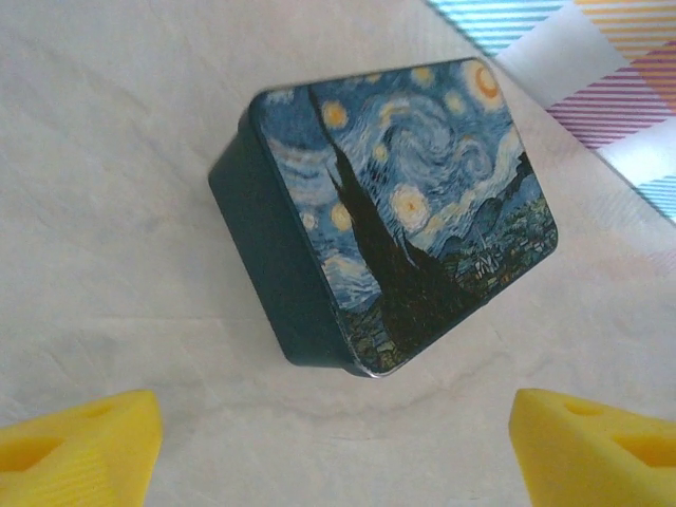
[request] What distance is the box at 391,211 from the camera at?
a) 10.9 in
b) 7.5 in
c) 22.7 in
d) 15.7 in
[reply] b) 7.5 in
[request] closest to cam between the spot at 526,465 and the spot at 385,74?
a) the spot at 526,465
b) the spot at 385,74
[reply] a) the spot at 526,465
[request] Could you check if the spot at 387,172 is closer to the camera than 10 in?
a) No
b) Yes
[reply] b) Yes
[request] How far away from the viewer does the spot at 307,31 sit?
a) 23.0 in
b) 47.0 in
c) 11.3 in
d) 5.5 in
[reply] c) 11.3 in
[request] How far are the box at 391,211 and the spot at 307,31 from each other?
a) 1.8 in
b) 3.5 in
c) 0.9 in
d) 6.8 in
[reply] d) 6.8 in
